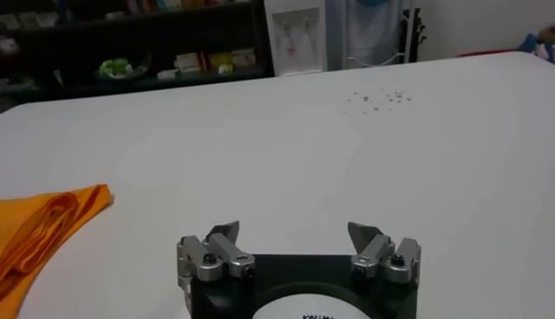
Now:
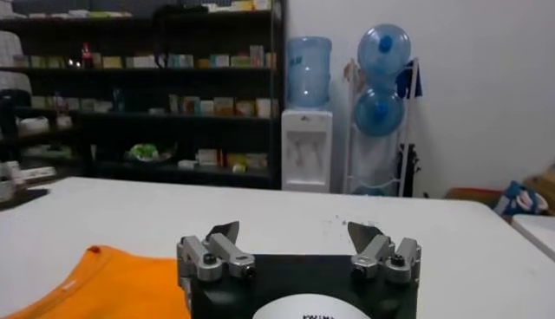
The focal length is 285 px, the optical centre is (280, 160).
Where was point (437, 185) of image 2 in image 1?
[444, 54]
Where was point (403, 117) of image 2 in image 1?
out of view
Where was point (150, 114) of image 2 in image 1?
[108, 21]
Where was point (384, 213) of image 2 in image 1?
[412, 81]
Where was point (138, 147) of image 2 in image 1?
[107, 64]
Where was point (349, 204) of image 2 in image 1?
[367, 77]
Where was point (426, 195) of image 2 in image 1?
hidden
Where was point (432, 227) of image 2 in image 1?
[473, 87]
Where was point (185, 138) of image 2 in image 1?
[157, 44]
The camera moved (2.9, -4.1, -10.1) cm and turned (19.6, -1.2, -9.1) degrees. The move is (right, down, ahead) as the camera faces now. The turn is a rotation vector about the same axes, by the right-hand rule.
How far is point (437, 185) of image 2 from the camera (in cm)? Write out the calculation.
Match in image 1: (444, 54)
Lens distortion: small
With the camera's turn undone = (444, 54) rotated by (-19.6, 1.2, 9.1) degrees = (450, 181)
Parallax in x = 450 - 437 = 13 px
Pixels from centre = 450 - 280 = 170 px
Depth = (focal length * move right - pixels from centre * move ahead) / parallax = (285 * 2.9 - 170 * (-10.1)) / 13 = (826.5 - (-1717)) / 13 = 2543.5 / 13 = 195.7 cm
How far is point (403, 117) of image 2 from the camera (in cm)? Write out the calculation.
Match in image 1: out of view, so can't triangulate
Depth ≈ 153.5 cm
